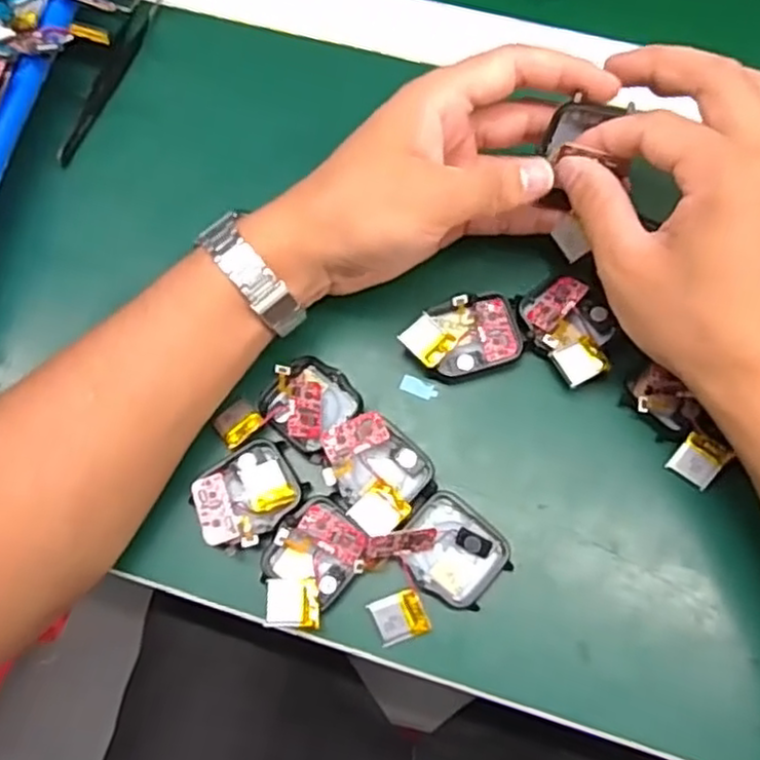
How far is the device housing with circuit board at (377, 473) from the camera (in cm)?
31.6
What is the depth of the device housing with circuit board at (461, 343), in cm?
33.5
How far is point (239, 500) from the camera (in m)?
0.314
